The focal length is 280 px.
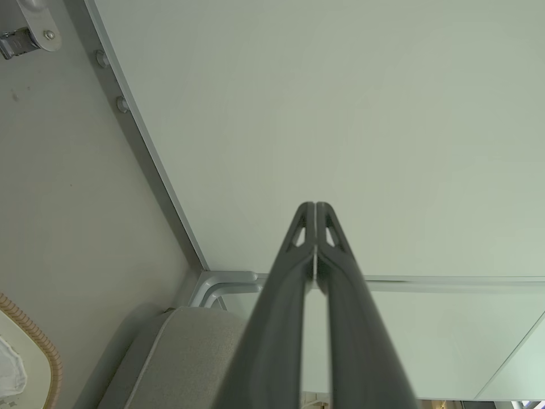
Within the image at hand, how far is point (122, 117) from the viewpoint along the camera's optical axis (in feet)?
2.25

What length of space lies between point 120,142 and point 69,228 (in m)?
0.23

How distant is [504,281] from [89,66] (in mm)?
1148

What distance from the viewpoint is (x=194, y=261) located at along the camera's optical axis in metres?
1.00

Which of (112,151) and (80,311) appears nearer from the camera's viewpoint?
(80,311)

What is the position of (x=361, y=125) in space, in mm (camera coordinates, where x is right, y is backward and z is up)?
(180, -537, 159)

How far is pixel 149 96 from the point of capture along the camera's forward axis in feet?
1.95

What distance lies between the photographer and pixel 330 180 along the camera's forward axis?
0.63 m

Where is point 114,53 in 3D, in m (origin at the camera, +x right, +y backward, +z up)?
(-0.305, -0.553, 0.292)

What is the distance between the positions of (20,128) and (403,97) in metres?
0.65

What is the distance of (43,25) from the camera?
420 millimetres

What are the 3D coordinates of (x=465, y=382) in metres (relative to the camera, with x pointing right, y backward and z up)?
(0.800, -1.057, -0.746)

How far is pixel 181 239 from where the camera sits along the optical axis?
3.060 feet

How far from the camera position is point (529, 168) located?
1.637ft

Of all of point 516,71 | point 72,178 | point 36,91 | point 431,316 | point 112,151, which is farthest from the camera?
point 431,316

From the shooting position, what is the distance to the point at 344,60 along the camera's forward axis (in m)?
0.47

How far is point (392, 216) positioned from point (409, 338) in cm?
54.6

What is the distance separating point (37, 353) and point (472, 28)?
2.515 feet

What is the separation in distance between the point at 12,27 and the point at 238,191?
1.591 ft

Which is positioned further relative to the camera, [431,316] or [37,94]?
[431,316]

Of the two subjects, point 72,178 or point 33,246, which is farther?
point 72,178

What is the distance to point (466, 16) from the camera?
1.255 feet

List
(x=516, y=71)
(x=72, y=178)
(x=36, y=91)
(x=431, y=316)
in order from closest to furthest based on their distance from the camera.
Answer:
(x=516, y=71) < (x=36, y=91) < (x=72, y=178) < (x=431, y=316)
